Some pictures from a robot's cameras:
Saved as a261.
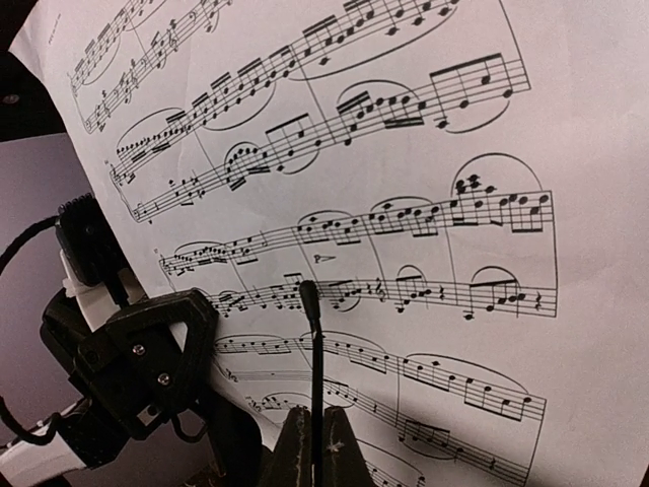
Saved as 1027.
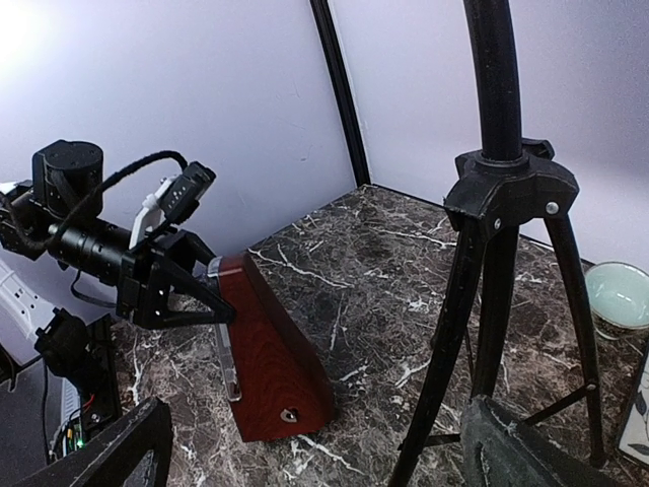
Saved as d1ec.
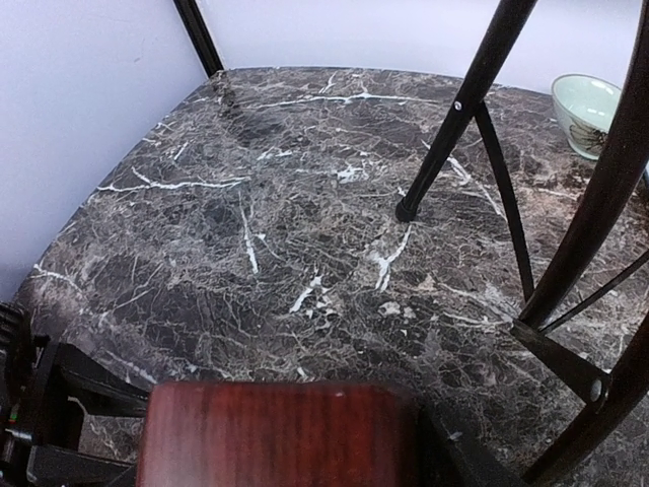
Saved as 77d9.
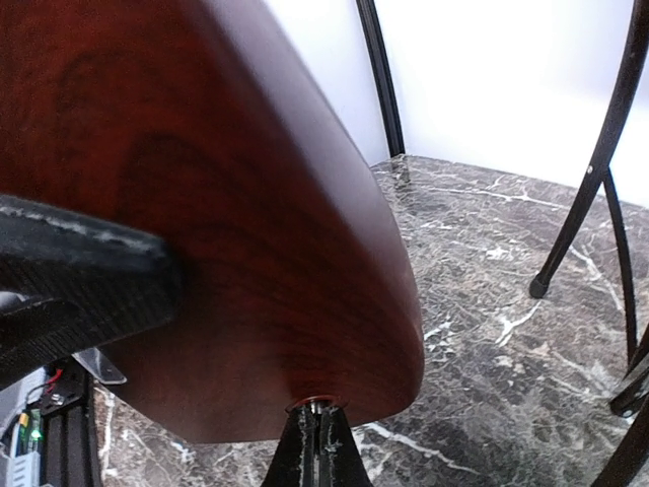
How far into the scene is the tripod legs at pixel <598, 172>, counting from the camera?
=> 16.3 centimeters
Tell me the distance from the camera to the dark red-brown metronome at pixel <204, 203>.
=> 4.8 centimeters
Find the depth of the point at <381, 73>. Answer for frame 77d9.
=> 72.3 centimeters
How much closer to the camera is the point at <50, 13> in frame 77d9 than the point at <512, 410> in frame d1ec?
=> 16.1 centimeters
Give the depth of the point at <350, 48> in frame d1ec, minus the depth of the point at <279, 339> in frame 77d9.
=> 44.1 centimeters
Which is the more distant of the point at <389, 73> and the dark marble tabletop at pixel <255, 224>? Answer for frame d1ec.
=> The point at <389, 73>
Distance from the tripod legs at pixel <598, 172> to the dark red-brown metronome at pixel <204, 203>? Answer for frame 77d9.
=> 22.7 centimeters
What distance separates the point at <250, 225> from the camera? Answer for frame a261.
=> 10.3 centimeters
